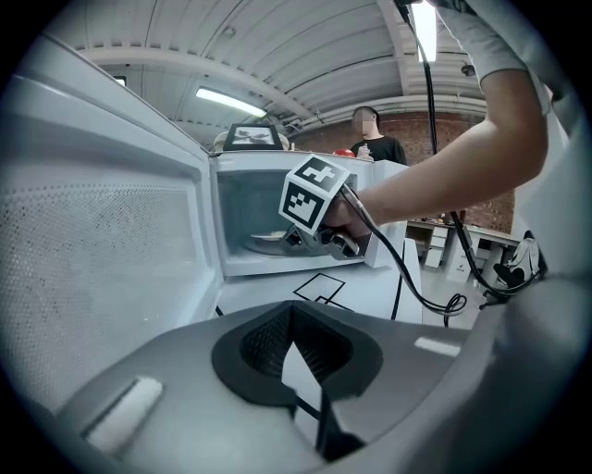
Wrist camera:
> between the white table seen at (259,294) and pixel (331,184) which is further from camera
the white table seen at (259,294)
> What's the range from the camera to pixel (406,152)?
1.801 meters
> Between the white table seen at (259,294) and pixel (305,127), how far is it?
3.508 meters
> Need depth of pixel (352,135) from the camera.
2.337 meters
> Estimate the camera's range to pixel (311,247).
0.220 meters
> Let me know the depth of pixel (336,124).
2.470 meters
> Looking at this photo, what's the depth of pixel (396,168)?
0.266 meters
